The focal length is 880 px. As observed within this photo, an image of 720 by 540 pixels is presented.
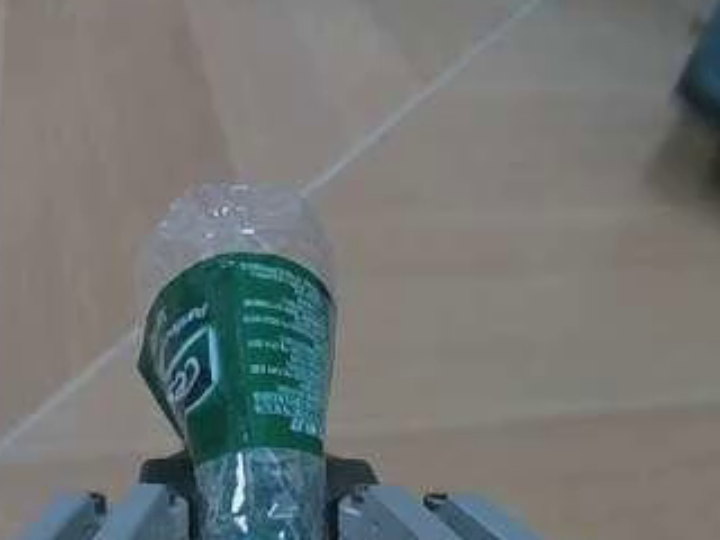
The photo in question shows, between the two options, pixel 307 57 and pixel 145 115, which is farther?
pixel 307 57

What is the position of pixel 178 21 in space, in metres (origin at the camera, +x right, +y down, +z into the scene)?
(-0.133, -0.182, 0.632)

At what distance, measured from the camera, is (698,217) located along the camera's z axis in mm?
536

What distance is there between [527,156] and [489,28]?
17.7cm

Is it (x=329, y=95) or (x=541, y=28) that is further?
(x=541, y=28)

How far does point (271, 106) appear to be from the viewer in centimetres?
56.0

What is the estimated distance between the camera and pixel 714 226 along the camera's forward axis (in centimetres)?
53.2

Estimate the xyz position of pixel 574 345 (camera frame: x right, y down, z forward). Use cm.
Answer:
(9.8, 3.5, 43.5)

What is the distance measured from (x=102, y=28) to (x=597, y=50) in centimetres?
36.4

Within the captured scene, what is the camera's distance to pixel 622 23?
73.5 cm

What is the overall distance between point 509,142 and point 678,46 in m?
0.23

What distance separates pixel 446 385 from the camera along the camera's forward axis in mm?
401

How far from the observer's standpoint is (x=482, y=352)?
0.42 meters

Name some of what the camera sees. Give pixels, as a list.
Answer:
- bottle [237, 331]

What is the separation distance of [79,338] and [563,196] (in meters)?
0.29

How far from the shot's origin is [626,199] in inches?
21.22

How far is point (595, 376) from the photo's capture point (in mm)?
422

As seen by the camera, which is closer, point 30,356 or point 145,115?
point 30,356
